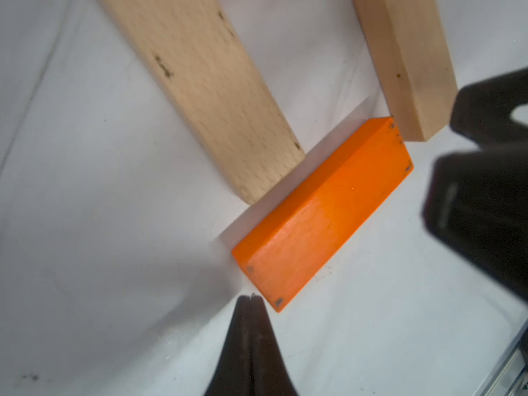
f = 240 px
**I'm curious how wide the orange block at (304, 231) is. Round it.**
3 centimeters

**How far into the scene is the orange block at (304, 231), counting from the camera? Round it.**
10 centimeters

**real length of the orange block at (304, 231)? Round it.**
9 centimeters

